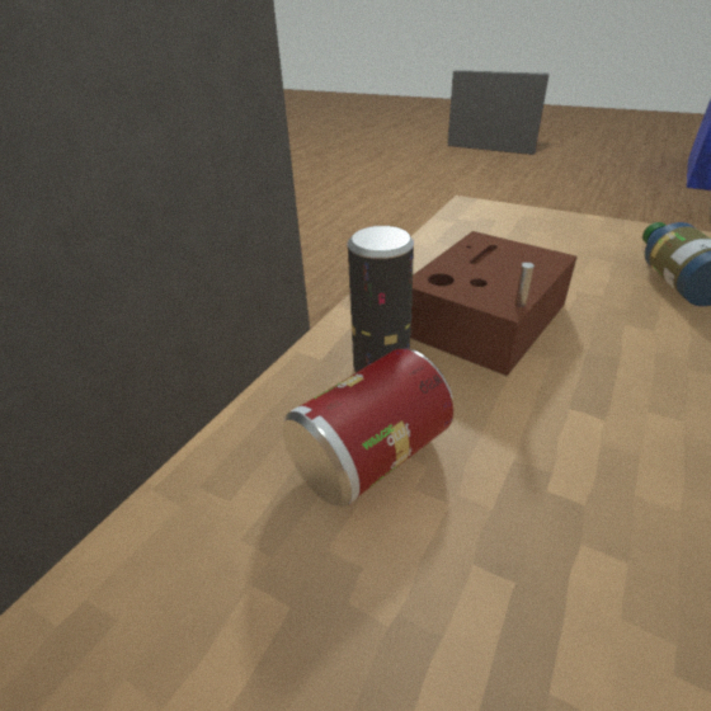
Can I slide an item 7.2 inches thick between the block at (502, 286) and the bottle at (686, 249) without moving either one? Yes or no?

no

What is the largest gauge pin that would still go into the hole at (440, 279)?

1.0 inches

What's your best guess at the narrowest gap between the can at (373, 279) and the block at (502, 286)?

1.3 inches

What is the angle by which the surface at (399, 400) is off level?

34°

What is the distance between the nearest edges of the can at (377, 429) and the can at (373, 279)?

0.8 inches

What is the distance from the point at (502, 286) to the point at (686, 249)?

9.2 inches

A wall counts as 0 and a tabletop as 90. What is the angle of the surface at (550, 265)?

90°

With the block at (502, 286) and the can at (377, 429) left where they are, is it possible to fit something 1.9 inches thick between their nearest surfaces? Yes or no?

yes

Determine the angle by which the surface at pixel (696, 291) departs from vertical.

0°

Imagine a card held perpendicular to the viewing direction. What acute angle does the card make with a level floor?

53°

